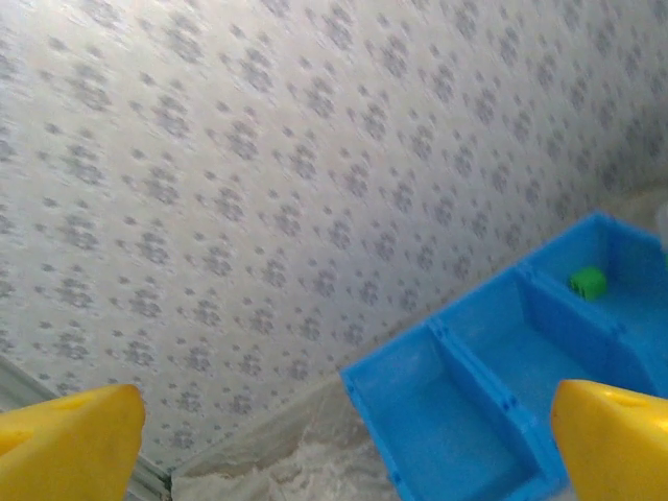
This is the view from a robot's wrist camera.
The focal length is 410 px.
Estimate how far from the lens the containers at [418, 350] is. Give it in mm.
I'd say 594 millimeters.
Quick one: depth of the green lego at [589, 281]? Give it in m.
Close to 0.618 meters.
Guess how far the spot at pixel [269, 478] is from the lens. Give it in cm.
62.1 centimeters, roughly.
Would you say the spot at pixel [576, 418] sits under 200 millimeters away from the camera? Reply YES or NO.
YES.
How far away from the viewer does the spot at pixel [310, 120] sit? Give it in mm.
Maybe 545 millimeters.
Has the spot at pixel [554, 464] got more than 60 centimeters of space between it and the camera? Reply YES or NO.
NO.
